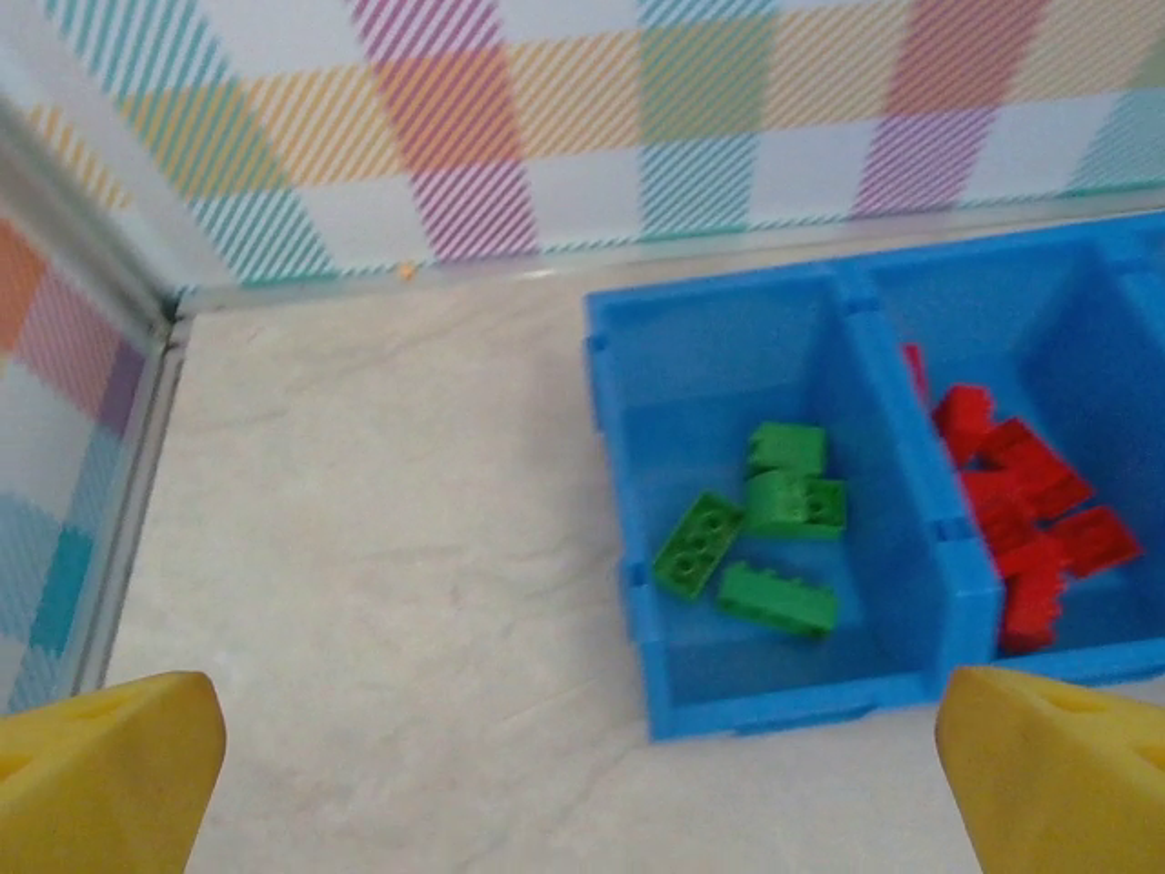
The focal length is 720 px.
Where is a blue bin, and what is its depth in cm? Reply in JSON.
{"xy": [1049, 317], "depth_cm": 45.2}
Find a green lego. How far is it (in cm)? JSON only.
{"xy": [705, 532], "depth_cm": 43.3}
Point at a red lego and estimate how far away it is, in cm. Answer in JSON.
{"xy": [1094, 538], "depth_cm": 41.0}
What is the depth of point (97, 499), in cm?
55.1
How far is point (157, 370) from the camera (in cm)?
60.7
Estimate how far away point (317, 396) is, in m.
0.54
